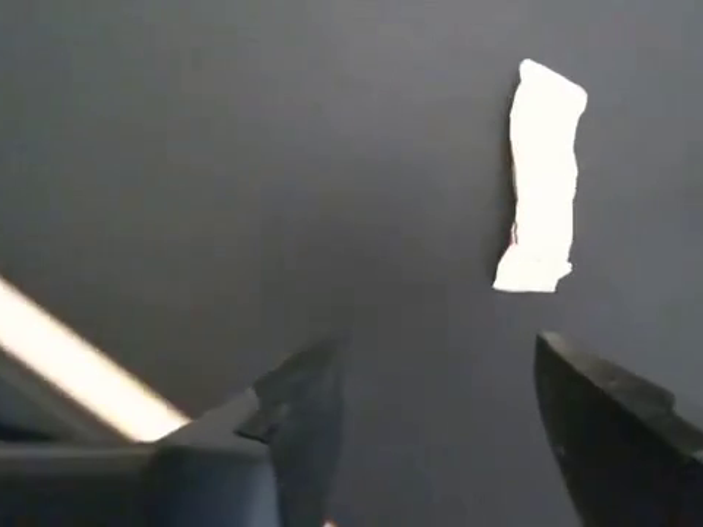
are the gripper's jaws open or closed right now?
open
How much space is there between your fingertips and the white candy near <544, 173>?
9.7 centimeters
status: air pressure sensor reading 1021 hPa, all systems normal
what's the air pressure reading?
1021 hPa
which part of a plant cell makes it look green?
the chloroplasts
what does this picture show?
a gripper's two dark jaws over a dark grey surface, with a narrow white packet-like item lying ahead of them.
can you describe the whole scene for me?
a plain dark surface fills most of the view, with a bright white, narrow item that looks like a small packet at the upper right. two black gripper jaws reach in from the bottom corners, and a pale, bright strip runs diagonally along the lower left.
